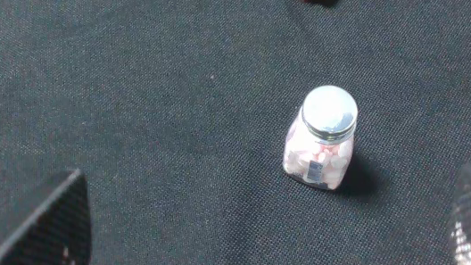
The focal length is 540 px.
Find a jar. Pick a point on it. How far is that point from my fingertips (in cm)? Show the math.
Where the fingertips would meet: pixel (266, 204), depth ≈ 12.4 cm
Jar: pixel (319, 143), depth ≈ 30.9 cm
Ahead = object depth − fingertip depth = 30.9 − 12.4 = 18.5 cm
Right of the fingertips ≈ 3.5 cm
Down from the fingertips ≈ 1.0 cm
Straight-line distance = √(ahead² + right² + down²) = √(18.5² + 3.5² + 1.0²) = 18.9 cm
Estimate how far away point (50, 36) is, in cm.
43.4
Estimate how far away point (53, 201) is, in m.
0.099
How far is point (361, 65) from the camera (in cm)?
42.2
